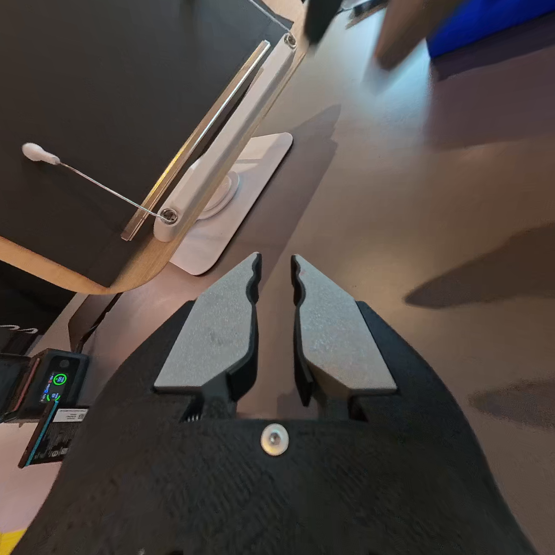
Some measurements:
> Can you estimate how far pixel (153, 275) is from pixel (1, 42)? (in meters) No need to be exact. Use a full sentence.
The distance of pixel (1, 42) from pixel (153, 275) is about 0.17 meters.
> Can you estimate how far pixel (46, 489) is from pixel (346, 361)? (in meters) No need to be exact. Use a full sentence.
The distance of pixel (346, 361) from pixel (46, 489) is about 0.37 meters.
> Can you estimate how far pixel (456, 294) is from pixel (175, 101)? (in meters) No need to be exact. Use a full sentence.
The distance of pixel (175, 101) from pixel (456, 294) is about 0.24 meters.
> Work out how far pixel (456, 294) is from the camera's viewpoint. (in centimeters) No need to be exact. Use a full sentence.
The range from the camera to pixel (456, 294) is 14 centimeters.
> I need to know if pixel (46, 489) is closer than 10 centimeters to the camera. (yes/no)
no
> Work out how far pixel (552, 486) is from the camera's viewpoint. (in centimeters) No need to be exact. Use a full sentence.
The distance from the camera to pixel (552, 486) is 9 centimeters.
